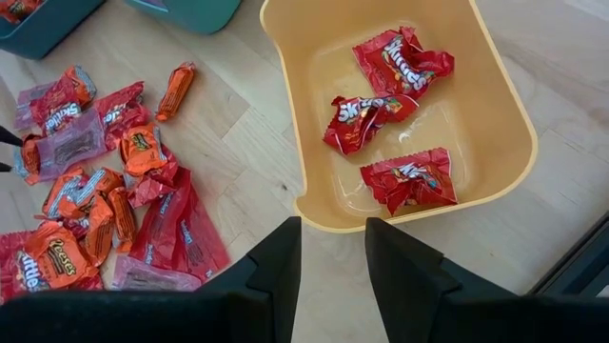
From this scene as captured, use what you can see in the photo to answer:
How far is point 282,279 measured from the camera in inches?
2.54

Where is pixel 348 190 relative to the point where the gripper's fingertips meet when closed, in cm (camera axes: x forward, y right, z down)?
(15.6, 2.6, -0.5)

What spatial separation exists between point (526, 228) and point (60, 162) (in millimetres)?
508

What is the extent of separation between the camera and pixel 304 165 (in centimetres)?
22.9

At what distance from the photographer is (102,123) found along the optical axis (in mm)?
373

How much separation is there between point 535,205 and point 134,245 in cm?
36.4

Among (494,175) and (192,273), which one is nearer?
(494,175)

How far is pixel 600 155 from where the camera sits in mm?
218

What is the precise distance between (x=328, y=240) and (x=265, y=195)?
75mm

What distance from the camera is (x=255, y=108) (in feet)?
1.048

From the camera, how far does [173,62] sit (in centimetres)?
37.3

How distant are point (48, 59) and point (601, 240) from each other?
67.3 cm

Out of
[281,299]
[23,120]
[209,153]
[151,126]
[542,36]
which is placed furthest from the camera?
[23,120]

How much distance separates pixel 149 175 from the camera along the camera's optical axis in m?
0.303

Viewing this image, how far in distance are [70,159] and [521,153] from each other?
1.542 feet

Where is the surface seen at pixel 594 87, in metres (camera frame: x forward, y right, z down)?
(0.229, 0.218, -0.066)

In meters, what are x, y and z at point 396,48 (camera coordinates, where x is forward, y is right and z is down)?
(0.260, 0.077, -0.107)

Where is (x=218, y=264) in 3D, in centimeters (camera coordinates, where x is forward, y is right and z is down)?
(28.7, -8.3, 8.5)

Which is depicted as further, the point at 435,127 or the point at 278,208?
the point at 278,208

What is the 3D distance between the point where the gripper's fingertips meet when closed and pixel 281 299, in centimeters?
4.8

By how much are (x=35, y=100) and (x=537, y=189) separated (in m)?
0.593

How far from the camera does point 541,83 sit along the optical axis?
24.1 centimetres

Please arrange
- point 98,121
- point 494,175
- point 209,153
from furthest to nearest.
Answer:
point 98,121 → point 209,153 → point 494,175

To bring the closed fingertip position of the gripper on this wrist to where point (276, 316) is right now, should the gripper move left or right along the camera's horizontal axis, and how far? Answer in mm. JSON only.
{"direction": "left", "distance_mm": 17}

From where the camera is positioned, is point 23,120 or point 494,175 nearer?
point 494,175

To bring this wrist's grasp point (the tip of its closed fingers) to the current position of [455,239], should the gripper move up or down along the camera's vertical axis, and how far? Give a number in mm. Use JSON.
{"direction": "down", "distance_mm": 32}

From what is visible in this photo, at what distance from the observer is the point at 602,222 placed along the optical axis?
208 mm
